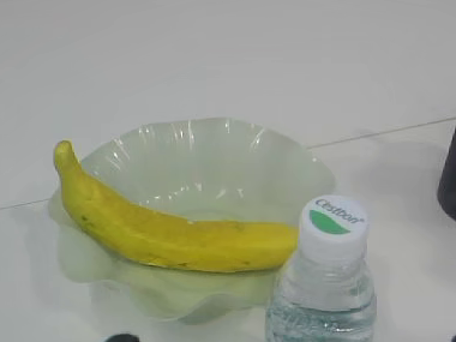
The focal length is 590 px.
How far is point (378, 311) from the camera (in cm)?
45.5
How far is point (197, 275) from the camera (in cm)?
46.8
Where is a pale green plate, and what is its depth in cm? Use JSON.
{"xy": [204, 167], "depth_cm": 53.3}
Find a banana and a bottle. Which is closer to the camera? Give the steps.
Banana: at (151, 238), depth ≈ 45.3 cm
Bottle: at (322, 311), depth ≈ 29.1 cm
Depths: 29.1 < 45.3
Closer to the camera: bottle
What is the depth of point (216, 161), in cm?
53.3
